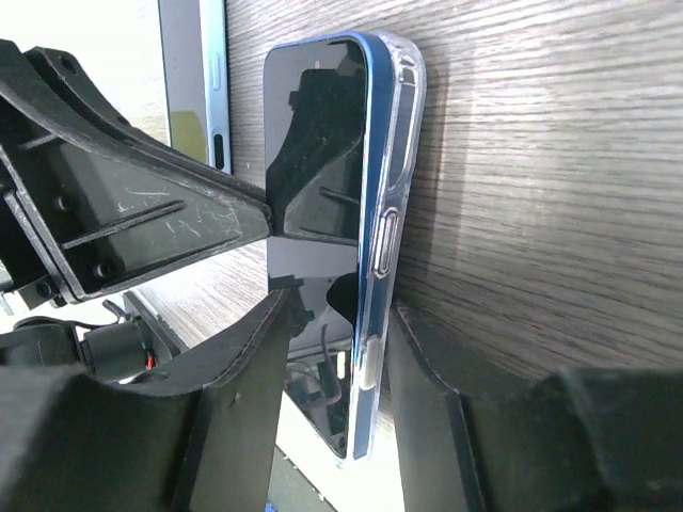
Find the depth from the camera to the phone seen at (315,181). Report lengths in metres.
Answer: 0.137 metres
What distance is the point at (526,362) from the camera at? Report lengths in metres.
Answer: 0.113 metres
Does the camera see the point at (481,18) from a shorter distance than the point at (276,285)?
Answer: Yes
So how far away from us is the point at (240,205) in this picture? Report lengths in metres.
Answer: 0.165 metres
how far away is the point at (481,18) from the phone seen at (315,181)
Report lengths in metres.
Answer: 0.065 metres
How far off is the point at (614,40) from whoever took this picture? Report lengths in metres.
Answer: 0.084 metres
